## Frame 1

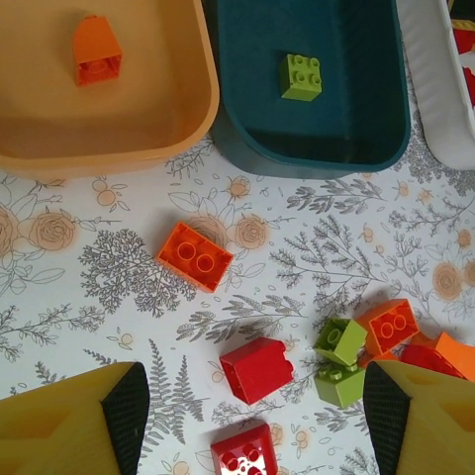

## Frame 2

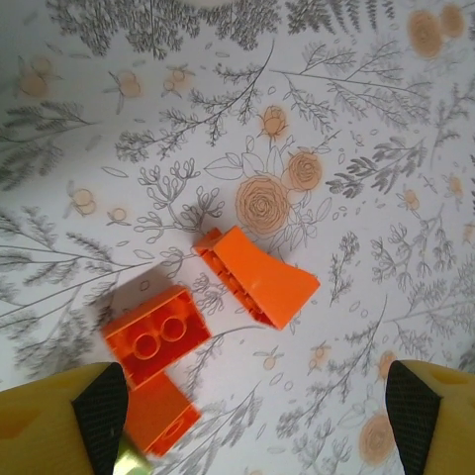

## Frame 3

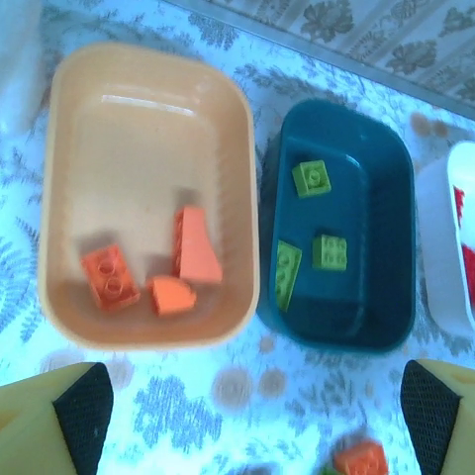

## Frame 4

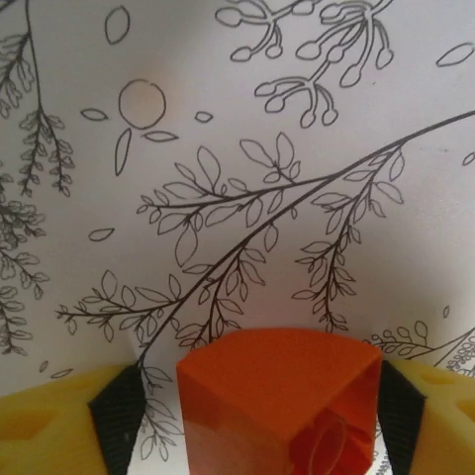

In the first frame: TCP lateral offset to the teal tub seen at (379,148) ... 11.0 cm right
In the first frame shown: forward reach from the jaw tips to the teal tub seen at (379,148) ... 26.3 cm
